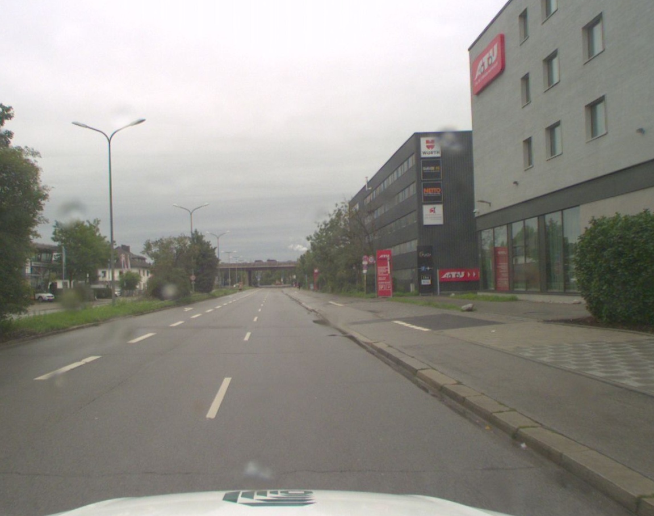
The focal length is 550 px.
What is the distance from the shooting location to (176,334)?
16.8 metres

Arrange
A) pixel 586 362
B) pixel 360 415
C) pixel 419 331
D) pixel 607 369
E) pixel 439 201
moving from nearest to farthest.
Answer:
pixel 360 415 → pixel 607 369 → pixel 586 362 → pixel 419 331 → pixel 439 201

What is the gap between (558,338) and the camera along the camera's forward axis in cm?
1192

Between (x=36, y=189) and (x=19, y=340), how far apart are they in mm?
4293

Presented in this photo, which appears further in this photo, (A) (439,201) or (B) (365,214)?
(B) (365,214)

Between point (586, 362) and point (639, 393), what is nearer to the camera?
point (639, 393)

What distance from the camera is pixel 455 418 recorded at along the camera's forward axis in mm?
6317

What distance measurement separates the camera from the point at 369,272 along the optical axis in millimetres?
45521

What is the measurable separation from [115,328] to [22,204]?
22.5ft

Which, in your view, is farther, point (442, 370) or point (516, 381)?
point (442, 370)

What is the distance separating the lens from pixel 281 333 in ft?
55.9

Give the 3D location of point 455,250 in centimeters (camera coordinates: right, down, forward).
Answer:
(946, -51, 4325)

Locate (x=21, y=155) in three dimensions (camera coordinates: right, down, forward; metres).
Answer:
(-8.14, -2.71, 13.91)

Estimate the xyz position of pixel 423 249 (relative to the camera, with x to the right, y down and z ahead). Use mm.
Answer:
(7009, -566, 42595)

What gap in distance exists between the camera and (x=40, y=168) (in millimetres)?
13296

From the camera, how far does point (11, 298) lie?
566 inches

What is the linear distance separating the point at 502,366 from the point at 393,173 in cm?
4326

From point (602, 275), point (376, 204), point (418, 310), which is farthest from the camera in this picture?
point (376, 204)

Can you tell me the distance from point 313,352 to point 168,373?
151 inches

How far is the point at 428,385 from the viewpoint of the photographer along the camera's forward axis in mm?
8373

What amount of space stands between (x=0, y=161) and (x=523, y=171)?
24.3 metres

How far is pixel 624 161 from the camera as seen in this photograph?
845 inches

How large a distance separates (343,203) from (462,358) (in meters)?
46.3
